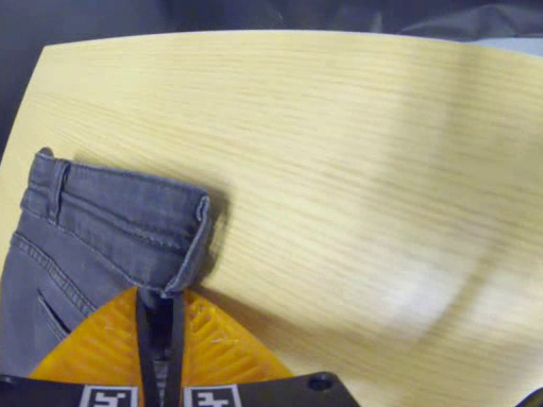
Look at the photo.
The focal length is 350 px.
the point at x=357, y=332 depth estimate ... 11.1 cm.
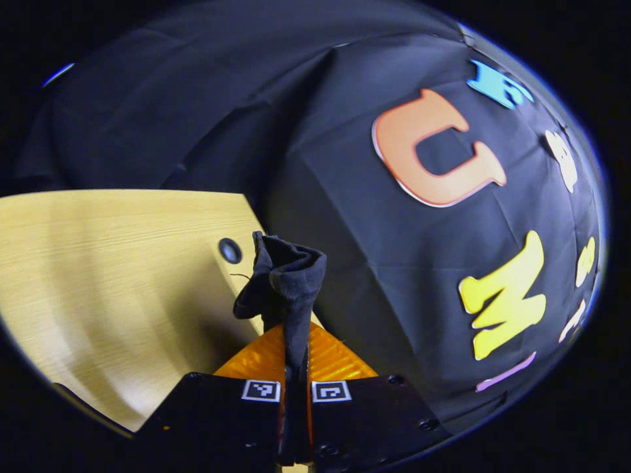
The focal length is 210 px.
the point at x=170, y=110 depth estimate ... 35.6 cm.
